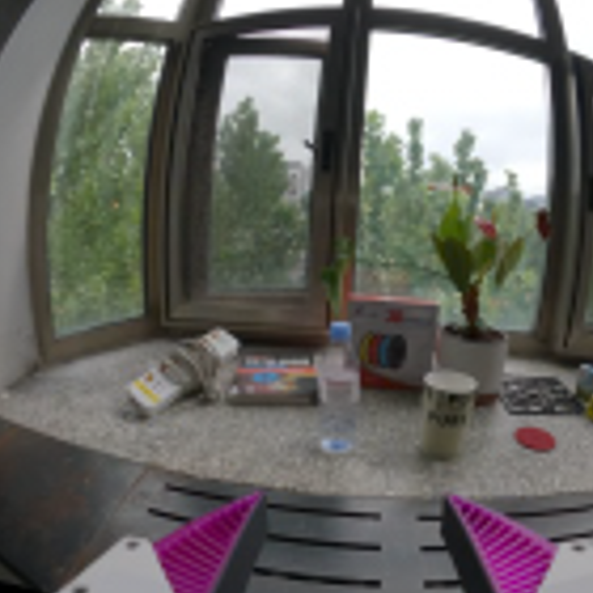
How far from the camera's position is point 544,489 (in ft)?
1.400

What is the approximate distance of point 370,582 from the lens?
0.314 metres

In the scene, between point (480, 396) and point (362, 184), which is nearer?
point (480, 396)

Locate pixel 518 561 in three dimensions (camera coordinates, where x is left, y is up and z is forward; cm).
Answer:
(-6.4, -7.7, 7.4)

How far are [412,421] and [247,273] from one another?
2.358ft

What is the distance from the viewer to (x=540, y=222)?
70.2 centimetres

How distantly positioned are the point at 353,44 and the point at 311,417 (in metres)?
1.055

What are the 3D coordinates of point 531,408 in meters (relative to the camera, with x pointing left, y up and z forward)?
(-0.535, -0.244, 0.697)

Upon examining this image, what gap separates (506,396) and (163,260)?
107.7 cm

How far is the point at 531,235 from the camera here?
1.033 m

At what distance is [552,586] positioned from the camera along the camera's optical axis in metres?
0.054

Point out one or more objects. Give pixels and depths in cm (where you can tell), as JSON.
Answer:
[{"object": "water bottle", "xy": [336, 396]}, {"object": "worktop", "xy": [137, 446], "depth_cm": 58.1}, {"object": "cup", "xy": [451, 412], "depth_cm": 52.5}]

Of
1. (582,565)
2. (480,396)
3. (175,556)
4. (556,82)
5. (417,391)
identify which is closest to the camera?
(582,565)

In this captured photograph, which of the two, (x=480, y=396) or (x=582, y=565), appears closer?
(x=582, y=565)

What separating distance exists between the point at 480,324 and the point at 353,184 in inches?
22.73

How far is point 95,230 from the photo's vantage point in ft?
3.505

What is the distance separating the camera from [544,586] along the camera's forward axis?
5.6 cm

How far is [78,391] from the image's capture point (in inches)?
31.29
